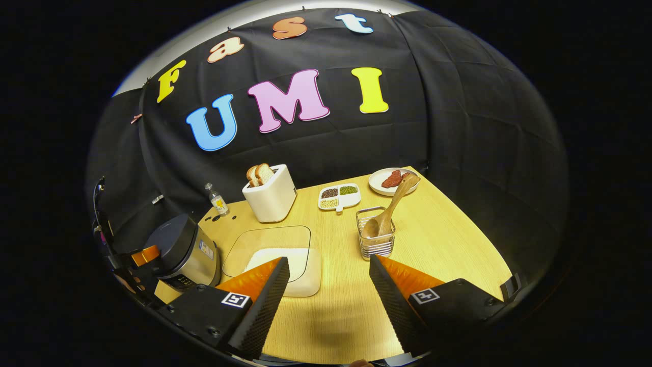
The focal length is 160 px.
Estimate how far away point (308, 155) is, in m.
0.805
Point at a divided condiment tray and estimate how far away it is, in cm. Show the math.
Position in the image: (338, 196)
Edge pixels: (317, 202), (360, 194)
Size in the image = sqrt((360 - 317)**2 + (202 - 194)**2) = 44 px
Actual size ~ 16.6 cm
Depth = focal length * actual size / size in the image = 160 * 16.6 / 44 = 60.4 cm
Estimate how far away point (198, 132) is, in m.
0.628
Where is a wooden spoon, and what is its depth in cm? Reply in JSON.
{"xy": [389, 209], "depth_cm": 32.4}
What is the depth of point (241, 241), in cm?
42.2
